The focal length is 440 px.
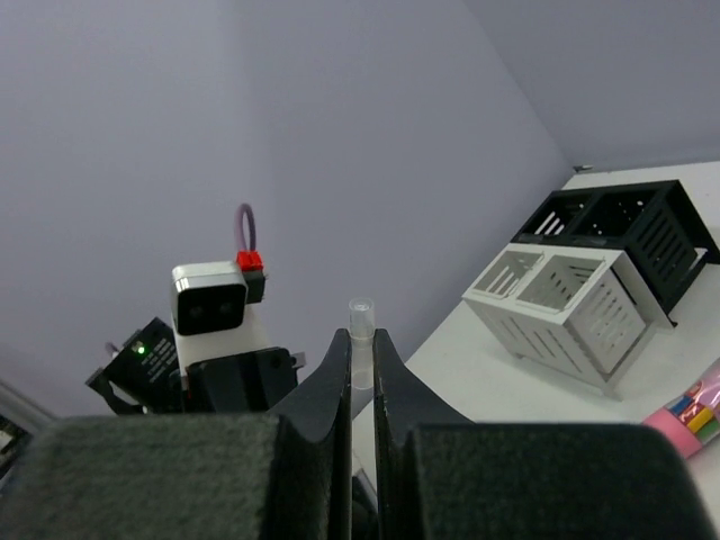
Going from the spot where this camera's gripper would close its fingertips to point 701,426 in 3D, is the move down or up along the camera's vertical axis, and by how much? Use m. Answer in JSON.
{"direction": "down", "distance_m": 0.112}

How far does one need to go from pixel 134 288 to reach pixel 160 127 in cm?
26.5

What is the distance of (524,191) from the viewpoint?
3.079 ft

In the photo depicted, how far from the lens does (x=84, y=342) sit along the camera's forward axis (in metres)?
0.71

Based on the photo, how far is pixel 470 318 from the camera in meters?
0.80

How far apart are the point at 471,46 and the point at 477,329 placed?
1.801 ft

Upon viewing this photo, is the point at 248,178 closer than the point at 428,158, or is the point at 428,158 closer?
the point at 248,178

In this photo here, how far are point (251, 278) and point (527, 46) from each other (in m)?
0.77

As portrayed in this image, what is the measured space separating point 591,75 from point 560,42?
3.06 inches

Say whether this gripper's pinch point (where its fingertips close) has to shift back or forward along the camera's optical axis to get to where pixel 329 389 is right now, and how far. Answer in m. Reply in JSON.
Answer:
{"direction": "back", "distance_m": 0.057}

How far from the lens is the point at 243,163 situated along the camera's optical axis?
0.75m

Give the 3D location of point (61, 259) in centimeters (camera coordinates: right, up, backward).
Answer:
(-48.2, 2.7, -68.6)

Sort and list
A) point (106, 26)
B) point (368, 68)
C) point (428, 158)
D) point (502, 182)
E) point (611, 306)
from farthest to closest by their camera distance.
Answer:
point (502, 182) > point (428, 158) > point (368, 68) > point (106, 26) > point (611, 306)

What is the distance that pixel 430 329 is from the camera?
90.3 cm

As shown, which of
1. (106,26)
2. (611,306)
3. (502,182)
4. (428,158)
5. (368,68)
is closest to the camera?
(611,306)

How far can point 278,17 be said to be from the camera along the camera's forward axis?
74.2 cm

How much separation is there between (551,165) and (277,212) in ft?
1.96

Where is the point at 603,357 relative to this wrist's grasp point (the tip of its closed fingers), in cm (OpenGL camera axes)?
(25.5, -6.9, -32.5)

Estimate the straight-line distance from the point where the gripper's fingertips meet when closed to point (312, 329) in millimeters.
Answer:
690

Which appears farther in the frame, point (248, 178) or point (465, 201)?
point (465, 201)

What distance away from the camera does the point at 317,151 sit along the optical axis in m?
0.79

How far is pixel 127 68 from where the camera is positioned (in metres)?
0.68

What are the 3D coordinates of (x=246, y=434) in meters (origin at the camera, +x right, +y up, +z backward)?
(-0.009, -0.012, -0.034)

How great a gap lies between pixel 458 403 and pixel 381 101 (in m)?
0.55

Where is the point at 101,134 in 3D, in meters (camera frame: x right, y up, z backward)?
(-0.417, 0.222, -0.683)

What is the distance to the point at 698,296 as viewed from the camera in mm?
507

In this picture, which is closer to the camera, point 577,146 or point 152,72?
point 152,72
